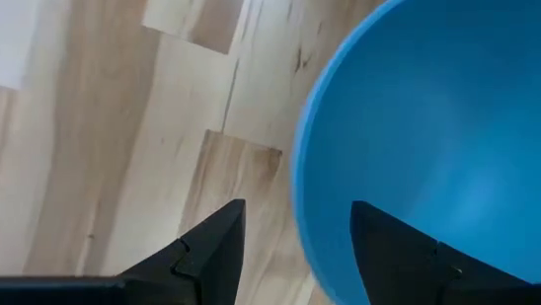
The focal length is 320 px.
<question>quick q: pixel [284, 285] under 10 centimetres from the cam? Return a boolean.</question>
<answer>false</answer>
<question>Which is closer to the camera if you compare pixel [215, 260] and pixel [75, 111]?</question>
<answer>pixel [215, 260]</answer>
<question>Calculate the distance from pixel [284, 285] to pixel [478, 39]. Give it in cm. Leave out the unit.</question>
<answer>17.2</answer>
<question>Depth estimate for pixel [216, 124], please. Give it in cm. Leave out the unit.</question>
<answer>17.5</answer>
